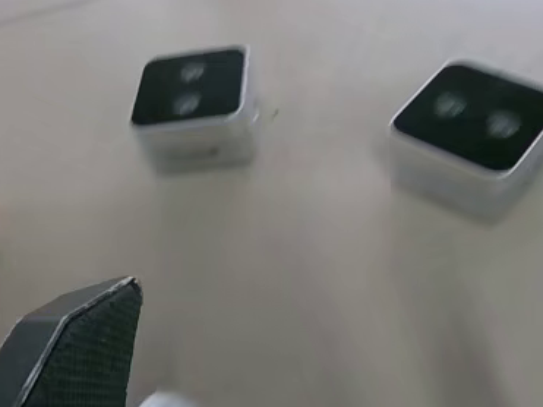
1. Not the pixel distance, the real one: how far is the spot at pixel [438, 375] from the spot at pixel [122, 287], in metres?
0.09 meters.
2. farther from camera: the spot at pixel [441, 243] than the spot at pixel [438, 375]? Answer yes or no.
Yes.
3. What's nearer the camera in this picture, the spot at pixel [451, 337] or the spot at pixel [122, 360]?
The spot at pixel [122, 360].
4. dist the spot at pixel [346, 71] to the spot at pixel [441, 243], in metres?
0.09 meters.
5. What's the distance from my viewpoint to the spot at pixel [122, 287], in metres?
0.09 meters.
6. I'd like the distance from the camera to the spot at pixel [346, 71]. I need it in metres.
0.23 meters.
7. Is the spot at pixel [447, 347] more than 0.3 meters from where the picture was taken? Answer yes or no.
No.
